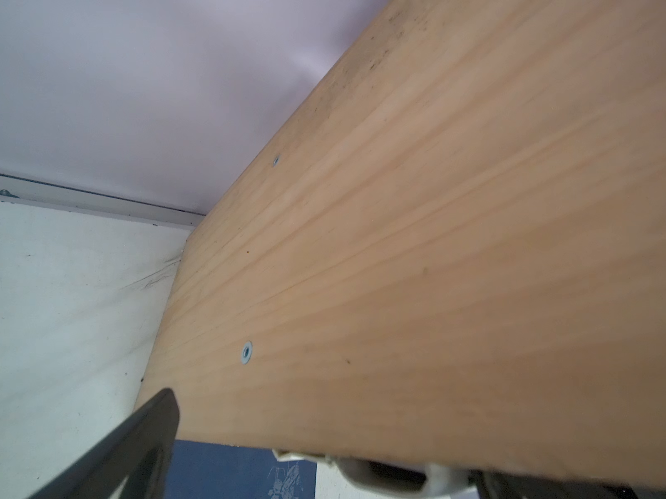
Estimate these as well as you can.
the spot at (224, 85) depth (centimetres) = 23.3
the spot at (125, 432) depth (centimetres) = 7.1
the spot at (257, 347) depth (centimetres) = 12.8
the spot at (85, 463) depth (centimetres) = 6.2
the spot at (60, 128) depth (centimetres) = 23.2
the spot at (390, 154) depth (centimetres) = 10.3
